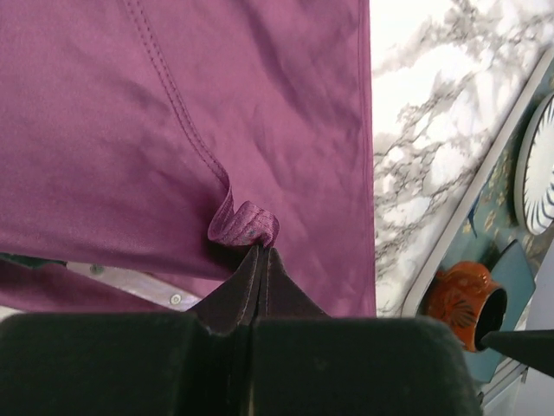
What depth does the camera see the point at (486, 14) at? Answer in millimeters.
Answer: 335 millimeters
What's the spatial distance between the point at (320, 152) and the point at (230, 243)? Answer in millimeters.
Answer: 113 millimeters
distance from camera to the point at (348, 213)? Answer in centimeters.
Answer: 27.0 centimeters
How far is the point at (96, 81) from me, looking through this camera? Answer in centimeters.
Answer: 15.2 centimeters
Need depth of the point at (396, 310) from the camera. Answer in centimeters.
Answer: 35.1 centimeters
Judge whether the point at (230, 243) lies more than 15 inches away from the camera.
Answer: nope
